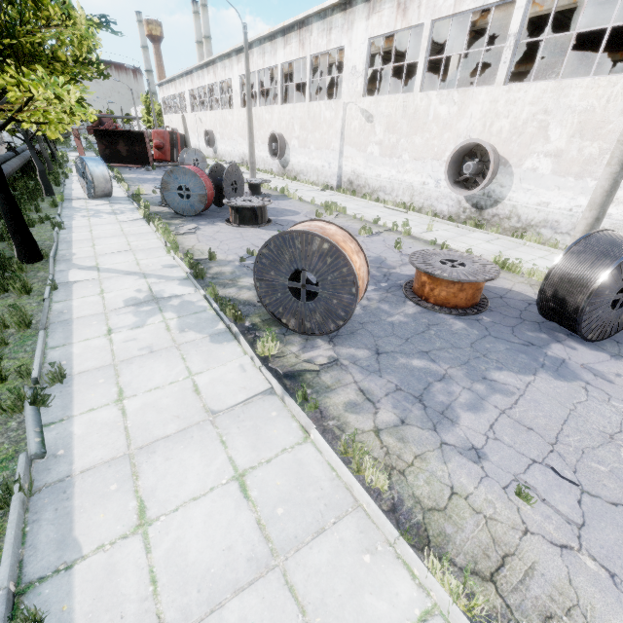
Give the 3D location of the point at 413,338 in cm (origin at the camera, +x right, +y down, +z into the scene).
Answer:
(205, 54, 627)

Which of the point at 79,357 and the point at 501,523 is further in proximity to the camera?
the point at 79,357

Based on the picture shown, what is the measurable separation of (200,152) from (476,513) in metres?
29.6

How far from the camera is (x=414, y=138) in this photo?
15836mm

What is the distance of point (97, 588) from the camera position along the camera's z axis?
107 inches

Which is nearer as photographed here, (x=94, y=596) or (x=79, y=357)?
(x=94, y=596)

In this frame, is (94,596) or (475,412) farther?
(475,412)

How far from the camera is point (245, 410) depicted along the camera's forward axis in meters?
4.50

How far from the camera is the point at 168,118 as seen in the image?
178 feet

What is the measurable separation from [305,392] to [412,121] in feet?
53.5

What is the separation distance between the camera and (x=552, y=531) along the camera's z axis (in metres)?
3.24

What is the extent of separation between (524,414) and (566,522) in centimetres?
155

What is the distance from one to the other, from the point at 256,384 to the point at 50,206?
16089 mm

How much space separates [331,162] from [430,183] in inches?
332

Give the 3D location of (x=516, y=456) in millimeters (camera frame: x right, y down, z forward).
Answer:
(2634, 1858, 4004)

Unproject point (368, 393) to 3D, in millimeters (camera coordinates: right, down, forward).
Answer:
(890, 1286, 4871)

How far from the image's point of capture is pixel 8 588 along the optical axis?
2584 mm

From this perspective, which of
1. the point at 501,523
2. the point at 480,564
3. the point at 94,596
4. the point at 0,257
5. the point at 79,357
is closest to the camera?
the point at 94,596

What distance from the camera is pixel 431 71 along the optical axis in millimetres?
32500

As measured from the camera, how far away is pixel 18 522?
120 inches

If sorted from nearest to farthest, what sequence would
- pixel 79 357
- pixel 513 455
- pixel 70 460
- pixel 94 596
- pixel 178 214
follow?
pixel 94 596, pixel 70 460, pixel 513 455, pixel 79 357, pixel 178 214

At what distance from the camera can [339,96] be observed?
4431 centimetres

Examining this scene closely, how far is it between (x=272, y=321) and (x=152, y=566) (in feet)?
14.3
